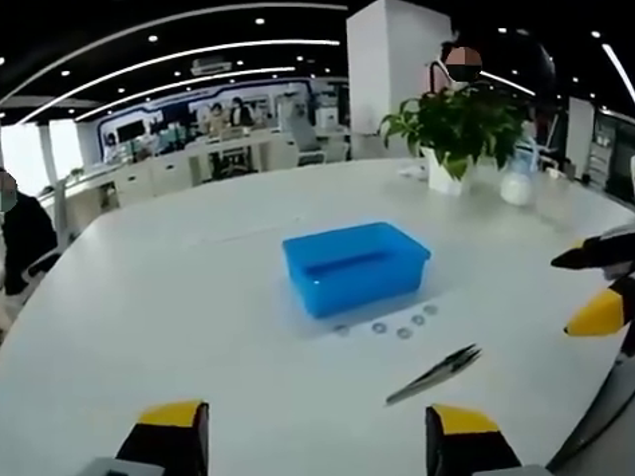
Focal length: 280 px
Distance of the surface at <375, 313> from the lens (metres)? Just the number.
0.330
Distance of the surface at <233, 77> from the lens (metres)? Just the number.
4.449
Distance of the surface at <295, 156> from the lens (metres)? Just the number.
2.528
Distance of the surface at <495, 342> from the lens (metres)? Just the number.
0.262
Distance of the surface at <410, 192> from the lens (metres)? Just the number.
0.766
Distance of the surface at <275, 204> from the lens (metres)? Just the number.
0.724
